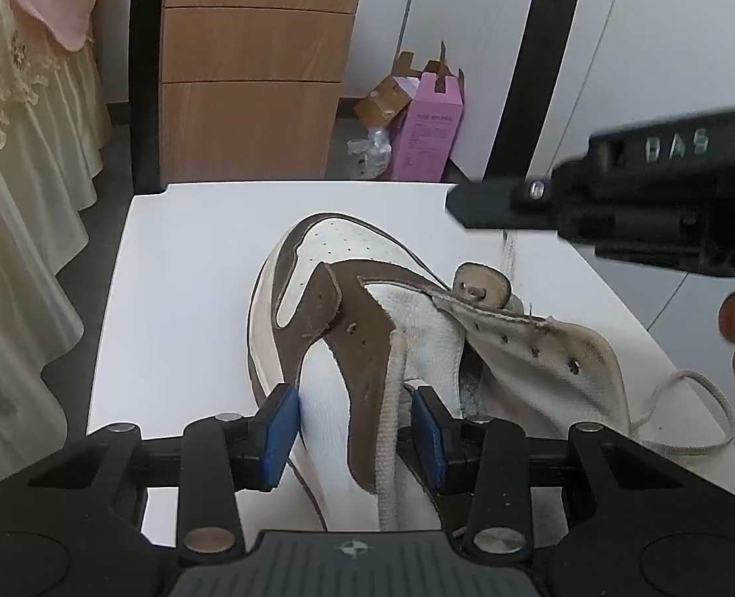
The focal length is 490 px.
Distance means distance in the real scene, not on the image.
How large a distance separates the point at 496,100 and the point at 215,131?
1.910 ft

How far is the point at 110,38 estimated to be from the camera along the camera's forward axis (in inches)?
38.10

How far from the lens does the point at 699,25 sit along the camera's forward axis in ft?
1.628

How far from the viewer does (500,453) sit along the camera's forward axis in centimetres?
8.5

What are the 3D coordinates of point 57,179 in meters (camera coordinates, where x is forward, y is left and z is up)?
(0.524, 0.392, 0.148)

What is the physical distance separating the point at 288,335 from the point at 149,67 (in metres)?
0.226

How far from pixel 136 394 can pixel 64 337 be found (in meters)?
0.324

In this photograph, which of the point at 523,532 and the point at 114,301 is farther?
the point at 114,301

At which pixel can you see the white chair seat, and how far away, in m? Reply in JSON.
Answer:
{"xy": [189, 248], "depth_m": 0.296}

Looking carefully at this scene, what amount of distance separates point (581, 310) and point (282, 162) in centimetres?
78.1

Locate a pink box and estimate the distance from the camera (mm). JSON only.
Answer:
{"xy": [429, 129], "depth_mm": 1058}

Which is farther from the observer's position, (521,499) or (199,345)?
(199,345)

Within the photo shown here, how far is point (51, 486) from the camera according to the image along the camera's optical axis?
0.069 m

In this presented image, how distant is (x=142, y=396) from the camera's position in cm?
21.3

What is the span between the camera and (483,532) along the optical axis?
0.063 metres

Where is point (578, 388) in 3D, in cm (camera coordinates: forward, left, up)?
(13.7, -6.3, -2.7)

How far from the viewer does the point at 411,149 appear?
108.7 cm

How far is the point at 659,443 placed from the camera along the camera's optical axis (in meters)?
0.242

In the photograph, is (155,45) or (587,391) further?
(155,45)

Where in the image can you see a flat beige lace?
(394, 419)
